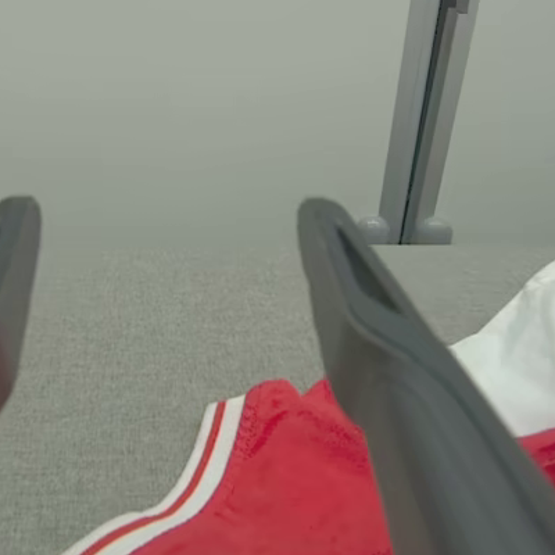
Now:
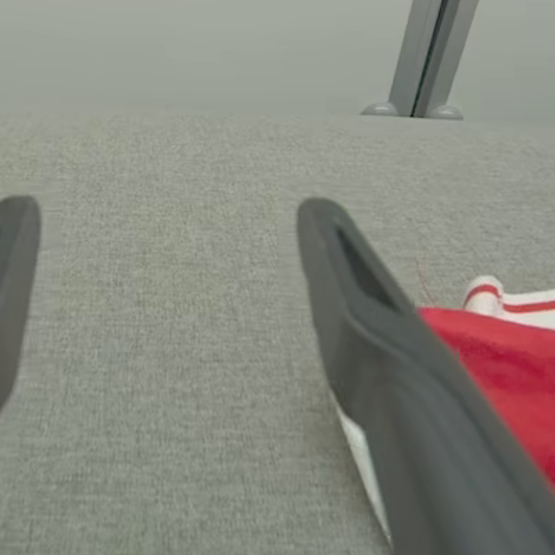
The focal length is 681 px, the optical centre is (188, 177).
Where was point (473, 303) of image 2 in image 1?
hidden
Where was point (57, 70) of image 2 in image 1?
[59, 201]
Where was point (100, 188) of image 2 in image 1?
[109, 346]
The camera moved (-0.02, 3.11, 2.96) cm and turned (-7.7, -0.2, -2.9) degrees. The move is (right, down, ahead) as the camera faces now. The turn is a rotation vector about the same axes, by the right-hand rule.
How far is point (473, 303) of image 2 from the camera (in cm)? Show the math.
Match in image 1: hidden, so can't triangulate
Depth ≈ 25.0 cm
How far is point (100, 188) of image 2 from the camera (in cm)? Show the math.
Match in image 1: (109, 346)
Lens distortion: small
Corrected for the turn = (109, 346) rotated by (7.7, 0.2, 2.9) degrees = (107, 247)
Disparity in y = 247 − 188 = 59 px
Pixels from centre = 247 − 177 = 70 px
Depth = (focal length × move down − pixels from centre × move ahead) ÷ disparity = (681 × 3.11 − 70 × 2.96) ÷ 59 = (2117.91 − 207.2) ÷ 59 = 1910.71 ÷ 59 = 32.4 cm
